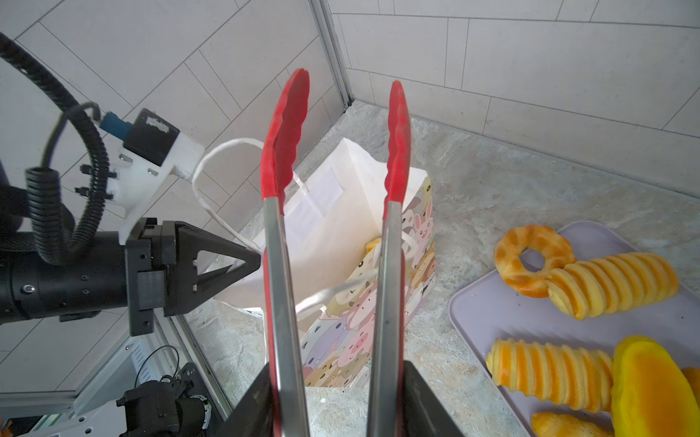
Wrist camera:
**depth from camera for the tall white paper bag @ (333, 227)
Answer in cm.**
31.9 cm

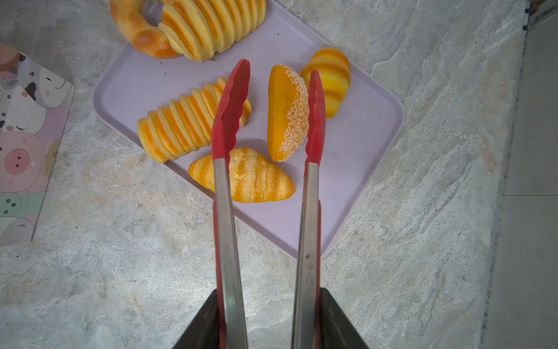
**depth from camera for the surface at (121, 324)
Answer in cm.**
26.8 cm

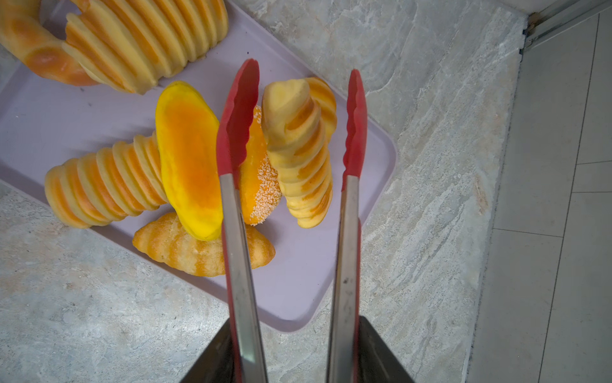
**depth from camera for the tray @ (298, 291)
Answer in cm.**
27.3 cm

